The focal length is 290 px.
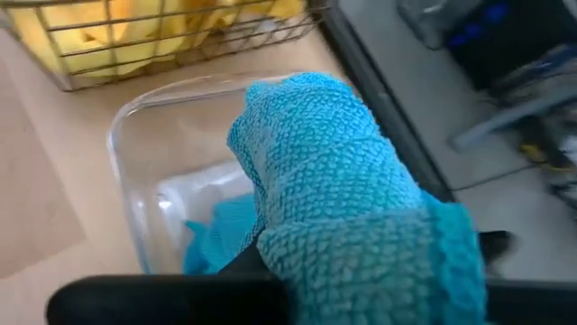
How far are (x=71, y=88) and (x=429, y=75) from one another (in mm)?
2012

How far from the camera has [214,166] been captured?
0.822 feet

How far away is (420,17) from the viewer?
2053 mm

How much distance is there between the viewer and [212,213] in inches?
9.28

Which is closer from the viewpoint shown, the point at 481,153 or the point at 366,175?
the point at 366,175

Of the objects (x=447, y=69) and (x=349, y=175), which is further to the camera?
(x=447, y=69)

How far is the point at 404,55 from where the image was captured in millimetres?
1816

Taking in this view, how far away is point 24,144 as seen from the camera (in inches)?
7.85

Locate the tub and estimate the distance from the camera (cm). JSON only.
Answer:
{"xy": [136, 153], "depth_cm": 22.8}

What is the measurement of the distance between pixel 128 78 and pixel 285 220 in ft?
0.778

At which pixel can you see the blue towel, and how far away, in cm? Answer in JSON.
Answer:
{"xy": [343, 199], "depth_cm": 6.6}

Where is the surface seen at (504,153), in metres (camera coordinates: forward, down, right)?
(1.949, -0.069, 1.440)

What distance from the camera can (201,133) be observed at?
0.840 ft

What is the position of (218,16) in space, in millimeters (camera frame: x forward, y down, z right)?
(211, -107, -53)

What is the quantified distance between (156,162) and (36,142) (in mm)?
79

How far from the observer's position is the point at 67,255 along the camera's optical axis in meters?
0.190

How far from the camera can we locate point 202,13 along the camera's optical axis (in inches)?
7.83

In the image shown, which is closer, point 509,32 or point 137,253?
point 137,253

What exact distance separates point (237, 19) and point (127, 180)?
0.150 metres
